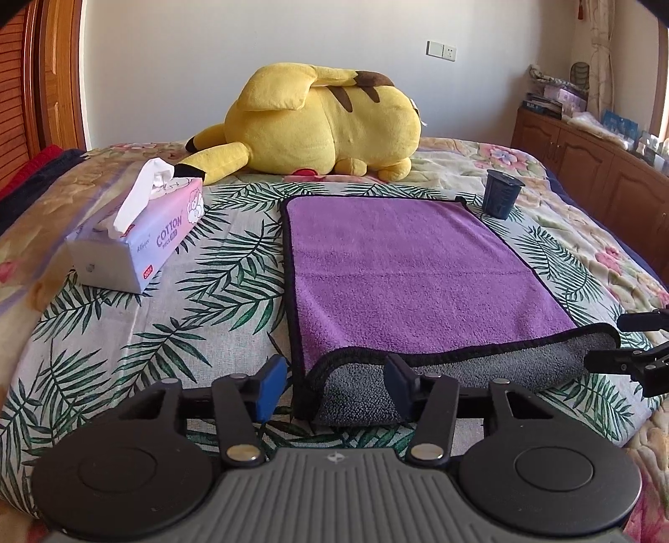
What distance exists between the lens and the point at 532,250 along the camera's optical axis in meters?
0.382

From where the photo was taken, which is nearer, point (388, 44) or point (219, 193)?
point (219, 193)

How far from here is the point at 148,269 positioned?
0.798 ft

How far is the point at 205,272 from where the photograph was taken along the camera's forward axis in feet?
0.892

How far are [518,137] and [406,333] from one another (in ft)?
6.309

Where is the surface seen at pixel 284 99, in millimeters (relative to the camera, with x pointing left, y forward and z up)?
(90, 448, 320)

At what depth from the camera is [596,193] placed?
1024 millimetres

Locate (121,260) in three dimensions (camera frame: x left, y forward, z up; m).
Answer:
(0.183, 0.216, 0.024)

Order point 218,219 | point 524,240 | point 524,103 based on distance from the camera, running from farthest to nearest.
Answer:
point 524,103 > point 524,240 > point 218,219

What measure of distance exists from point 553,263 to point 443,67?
4.904 feet

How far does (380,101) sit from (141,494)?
635mm

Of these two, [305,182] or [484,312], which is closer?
[484,312]

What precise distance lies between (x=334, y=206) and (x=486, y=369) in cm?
28.5

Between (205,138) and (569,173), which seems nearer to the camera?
(205,138)

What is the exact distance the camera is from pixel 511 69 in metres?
1.270

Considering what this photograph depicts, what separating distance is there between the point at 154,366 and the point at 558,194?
1.055 metres

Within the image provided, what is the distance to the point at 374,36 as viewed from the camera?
115.1cm

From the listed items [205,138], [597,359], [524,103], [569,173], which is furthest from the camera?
[524,103]

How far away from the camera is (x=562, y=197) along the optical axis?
2.426 feet

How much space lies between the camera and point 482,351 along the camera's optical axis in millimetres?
207

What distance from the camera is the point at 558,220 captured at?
558mm

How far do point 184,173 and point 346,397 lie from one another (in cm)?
42.3

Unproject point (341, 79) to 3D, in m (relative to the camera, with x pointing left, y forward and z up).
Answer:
(-0.008, 0.497, 0.402)
